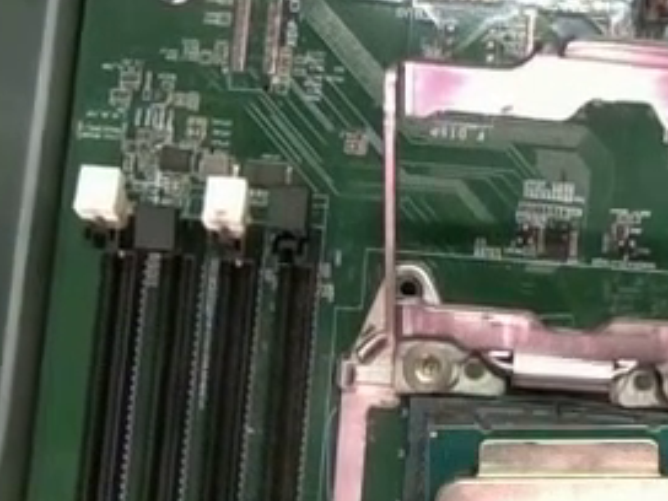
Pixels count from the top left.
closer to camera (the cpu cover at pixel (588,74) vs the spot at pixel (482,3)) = cpu cover at pixel (588,74)
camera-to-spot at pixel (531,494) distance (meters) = 0.15
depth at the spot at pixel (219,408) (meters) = 0.18
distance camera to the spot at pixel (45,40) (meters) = 0.18
